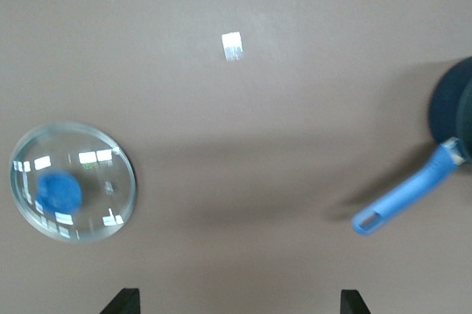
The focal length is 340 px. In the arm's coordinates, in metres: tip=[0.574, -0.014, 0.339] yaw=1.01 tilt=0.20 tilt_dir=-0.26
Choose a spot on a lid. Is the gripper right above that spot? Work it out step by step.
Lid: at (73, 181)
Where the gripper would land: (241, 146)
Error right in the image ≈ -0.215 m
Error up in the image ≈ -0.025 m
Image right, in the arm's axes = (cos(yaw), sin(yaw)) = (cos(1.01), sin(1.01)) = (0.532, 0.847)
Image up, in the arm's axes = (-sin(yaw), cos(yaw)) = (-0.847, 0.532)
Move = error right × image right + error up × image up = -0.215 × (0.532, 0.847) + (-0.025) × (-0.847, 0.532) = (-0.093, -0.195) m
Target = tip + move = (0.574, -0.014) + (-0.093, -0.195) = (0.481, -0.209) m
Length of the move = √((-0.093)² + (-0.195)²) = 0.216 m
Lined up (within 0.02 m)? 0.216 ≥ 0.02, so no
